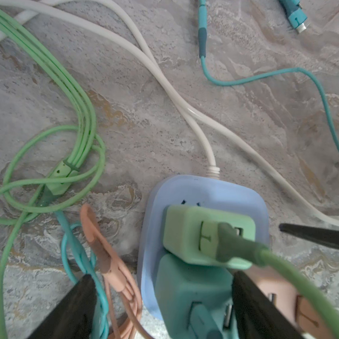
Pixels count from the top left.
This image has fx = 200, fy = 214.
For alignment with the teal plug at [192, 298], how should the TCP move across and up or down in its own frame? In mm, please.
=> right by 14, down by 2
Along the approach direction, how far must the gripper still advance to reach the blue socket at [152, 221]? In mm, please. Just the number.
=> 43
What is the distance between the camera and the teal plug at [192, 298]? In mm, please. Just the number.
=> 91
